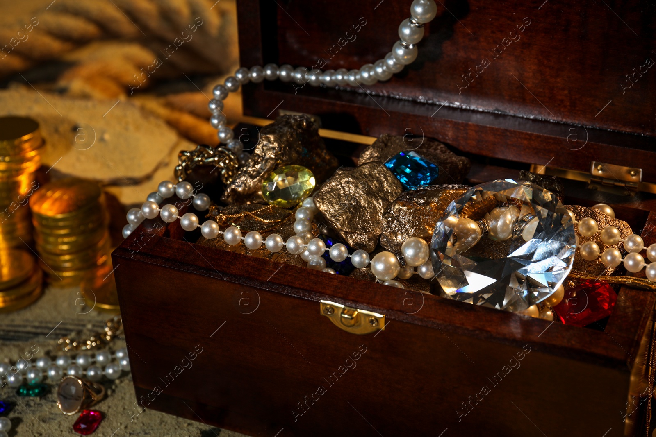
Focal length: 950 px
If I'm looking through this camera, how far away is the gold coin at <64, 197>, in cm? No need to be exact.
Roughly 51 centimetres.
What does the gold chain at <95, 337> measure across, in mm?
My estimate is 7 millimetres.
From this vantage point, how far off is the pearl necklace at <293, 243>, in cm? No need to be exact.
Around 40 centimetres.
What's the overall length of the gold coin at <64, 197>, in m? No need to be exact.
around 0.04 metres
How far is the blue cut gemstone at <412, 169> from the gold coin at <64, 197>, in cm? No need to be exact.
Close to 19 centimetres.
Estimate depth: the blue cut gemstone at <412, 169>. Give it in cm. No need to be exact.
I'd estimate 43 centimetres.
